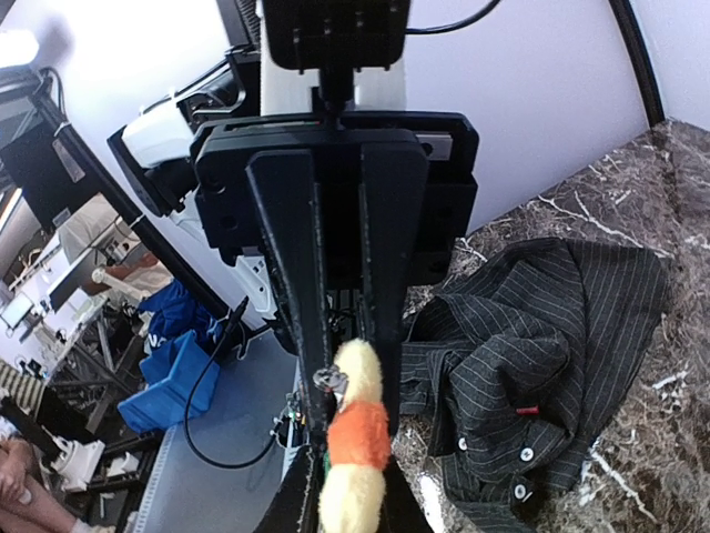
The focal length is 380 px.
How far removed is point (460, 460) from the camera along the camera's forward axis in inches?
12.41

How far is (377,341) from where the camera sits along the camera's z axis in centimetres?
9.4

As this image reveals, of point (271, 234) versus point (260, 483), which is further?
point (260, 483)

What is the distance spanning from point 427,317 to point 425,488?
194mm

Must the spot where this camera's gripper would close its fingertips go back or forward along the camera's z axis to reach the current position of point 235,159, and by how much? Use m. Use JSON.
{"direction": "forward", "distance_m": 0.022}

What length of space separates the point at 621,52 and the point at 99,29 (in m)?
0.971

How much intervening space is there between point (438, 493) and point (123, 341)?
12.568ft

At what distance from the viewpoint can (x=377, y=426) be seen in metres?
0.071

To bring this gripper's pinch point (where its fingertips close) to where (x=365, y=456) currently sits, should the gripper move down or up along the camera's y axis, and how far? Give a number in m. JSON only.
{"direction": "up", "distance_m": 0.017}

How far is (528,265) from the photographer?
43.1 cm

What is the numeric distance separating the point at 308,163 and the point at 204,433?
69.7 cm

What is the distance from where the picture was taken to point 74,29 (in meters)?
0.488

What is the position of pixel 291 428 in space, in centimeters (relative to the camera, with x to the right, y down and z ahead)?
(-8.1, 24.2, 53.5)

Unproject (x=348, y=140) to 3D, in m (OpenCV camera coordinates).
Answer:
(0.001, -0.039, 0.113)

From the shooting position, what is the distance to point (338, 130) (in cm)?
12.3

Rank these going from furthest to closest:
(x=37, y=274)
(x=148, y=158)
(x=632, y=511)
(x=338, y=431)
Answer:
(x=37, y=274) > (x=148, y=158) > (x=632, y=511) > (x=338, y=431)

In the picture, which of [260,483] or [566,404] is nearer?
[566,404]

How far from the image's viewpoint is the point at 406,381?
0.407 meters

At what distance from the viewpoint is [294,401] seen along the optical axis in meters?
0.572

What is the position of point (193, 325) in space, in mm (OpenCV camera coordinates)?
(-347, 134, 817)

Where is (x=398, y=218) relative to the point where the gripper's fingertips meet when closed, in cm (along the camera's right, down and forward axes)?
(1.4, -6.5, 0.9)

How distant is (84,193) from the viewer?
0.731m

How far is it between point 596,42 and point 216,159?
739mm

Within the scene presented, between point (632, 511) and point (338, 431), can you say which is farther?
point (632, 511)

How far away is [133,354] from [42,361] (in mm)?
1018

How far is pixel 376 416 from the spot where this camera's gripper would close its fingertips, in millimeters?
30

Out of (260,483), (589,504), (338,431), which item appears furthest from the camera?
(260,483)
